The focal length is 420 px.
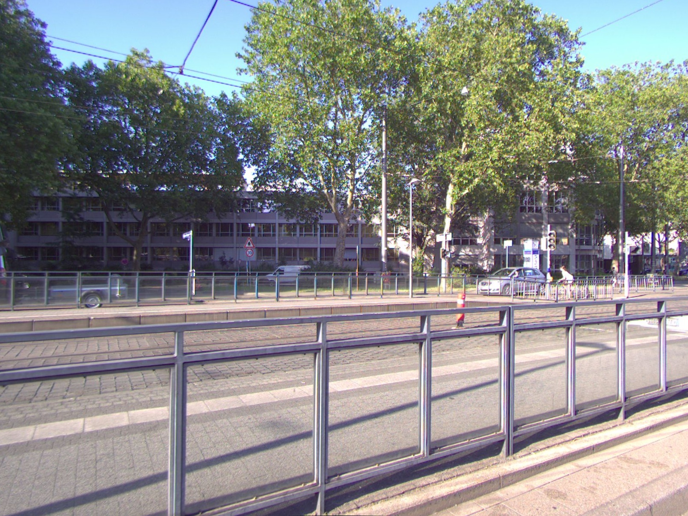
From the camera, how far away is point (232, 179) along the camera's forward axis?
45.4m

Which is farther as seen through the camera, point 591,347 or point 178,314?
point 178,314

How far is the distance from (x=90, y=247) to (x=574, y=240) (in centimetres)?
6576

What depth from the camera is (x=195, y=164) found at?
4587 centimetres

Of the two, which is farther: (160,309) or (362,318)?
(362,318)

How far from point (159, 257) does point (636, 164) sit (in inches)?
2233

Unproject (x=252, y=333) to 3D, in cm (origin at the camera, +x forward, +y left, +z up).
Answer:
(899, 195, -155)

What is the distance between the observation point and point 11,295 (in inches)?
422

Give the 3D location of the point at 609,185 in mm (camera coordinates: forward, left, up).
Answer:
(39090, -24426, 6454)

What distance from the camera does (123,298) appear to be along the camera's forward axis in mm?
13837

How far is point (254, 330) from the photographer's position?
9438 millimetres

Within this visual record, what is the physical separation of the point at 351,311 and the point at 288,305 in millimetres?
1952

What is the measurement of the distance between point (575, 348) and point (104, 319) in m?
9.19

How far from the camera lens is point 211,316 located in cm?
1049

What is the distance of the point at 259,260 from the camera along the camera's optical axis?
52.7 metres

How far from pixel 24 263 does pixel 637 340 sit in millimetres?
15202

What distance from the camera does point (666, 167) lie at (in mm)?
37847

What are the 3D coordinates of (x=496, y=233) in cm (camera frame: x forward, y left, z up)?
(5530, -1997, 302)

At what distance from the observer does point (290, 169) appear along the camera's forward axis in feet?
107

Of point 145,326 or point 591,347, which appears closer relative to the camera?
point 591,347

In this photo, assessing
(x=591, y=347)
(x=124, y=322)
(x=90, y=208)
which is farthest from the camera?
(x=90, y=208)

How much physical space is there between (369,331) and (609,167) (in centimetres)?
3674

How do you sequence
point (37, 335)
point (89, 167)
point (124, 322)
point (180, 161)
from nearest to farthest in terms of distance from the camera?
point (37, 335)
point (124, 322)
point (89, 167)
point (180, 161)
